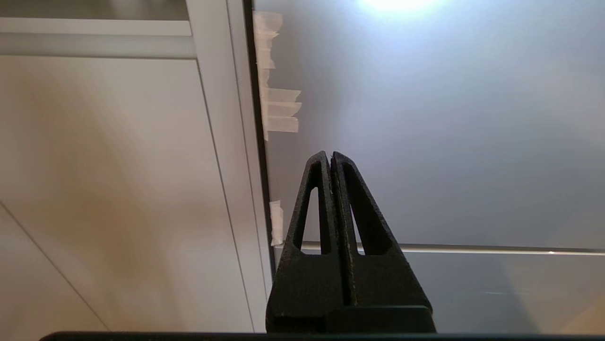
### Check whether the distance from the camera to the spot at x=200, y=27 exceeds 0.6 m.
nope

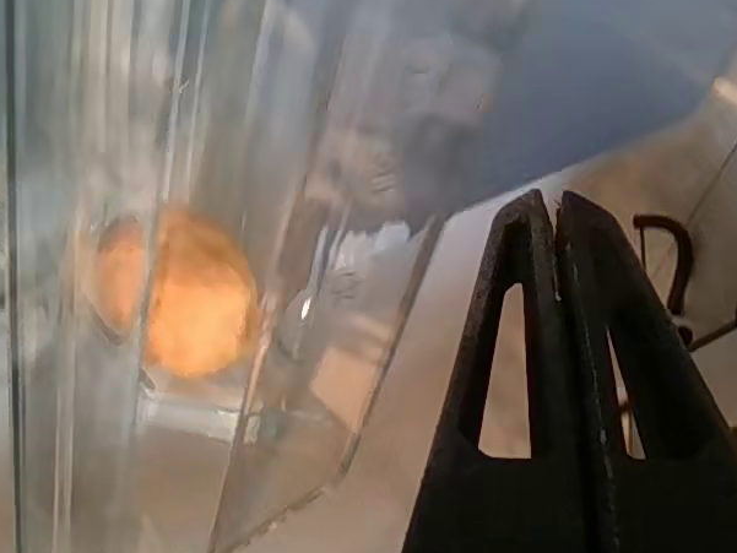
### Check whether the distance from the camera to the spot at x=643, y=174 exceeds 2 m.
nope

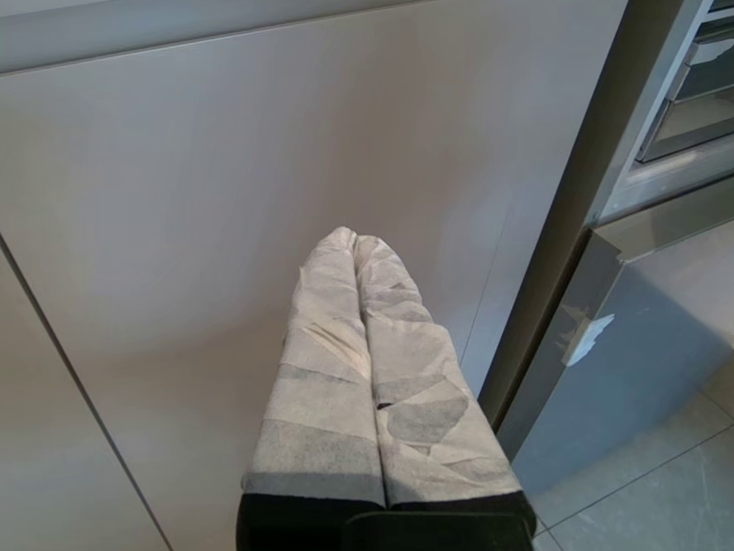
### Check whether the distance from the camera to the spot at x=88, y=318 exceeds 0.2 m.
yep

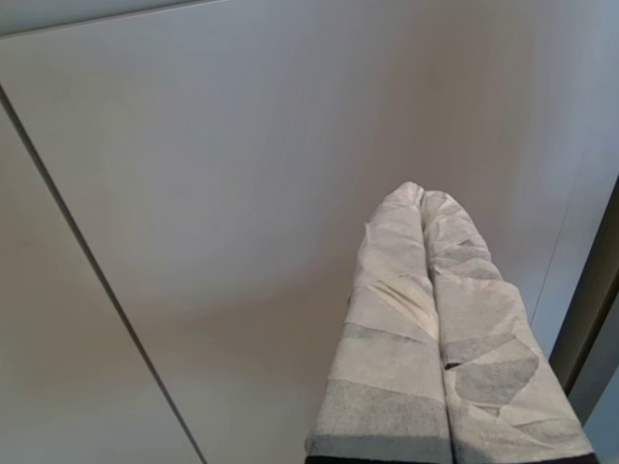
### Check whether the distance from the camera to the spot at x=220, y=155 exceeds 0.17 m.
yep

